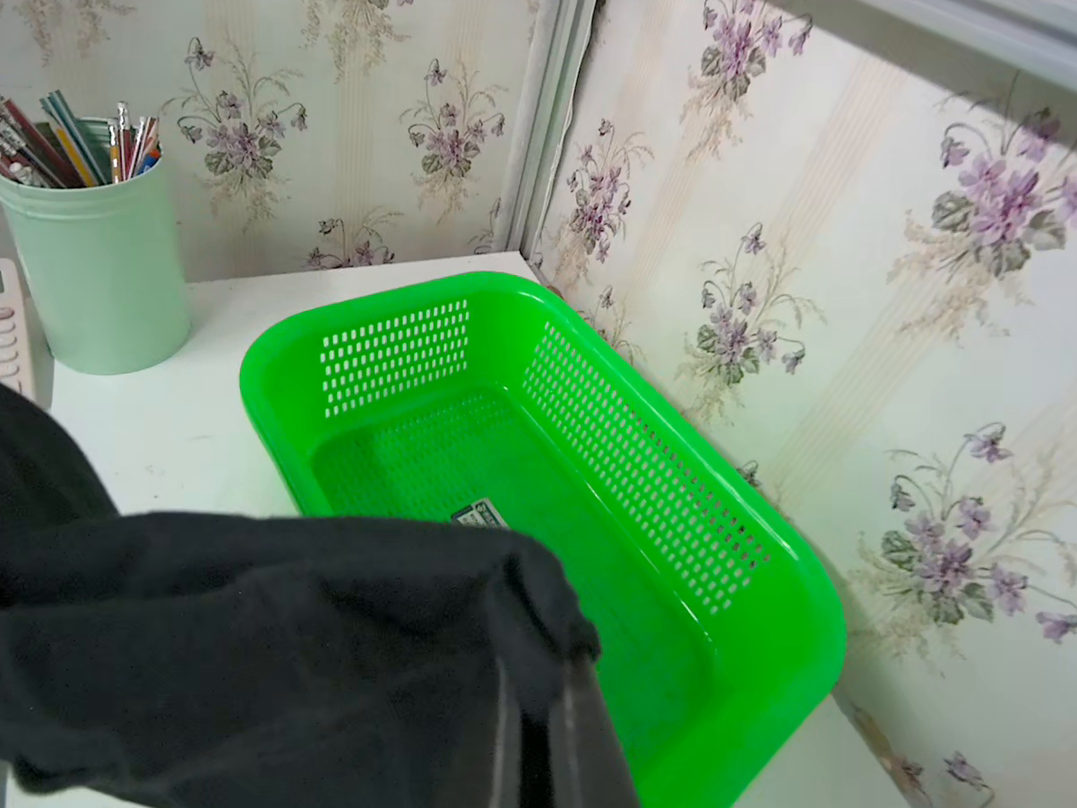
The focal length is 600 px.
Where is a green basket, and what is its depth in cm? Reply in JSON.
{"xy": [435, 397], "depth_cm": 54.0}
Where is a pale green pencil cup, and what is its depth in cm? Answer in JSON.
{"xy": [94, 240], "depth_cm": 42.1}
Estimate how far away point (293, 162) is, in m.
0.62
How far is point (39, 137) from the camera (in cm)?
43.5
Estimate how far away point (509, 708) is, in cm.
7.6
